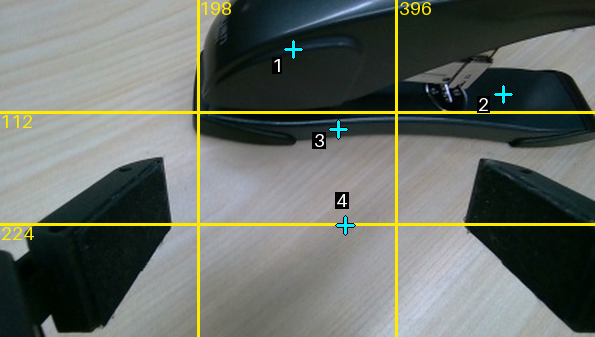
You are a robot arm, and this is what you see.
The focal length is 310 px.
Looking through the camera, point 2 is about 179mm away.
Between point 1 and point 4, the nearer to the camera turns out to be point 1.
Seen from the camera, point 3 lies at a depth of 161mm.
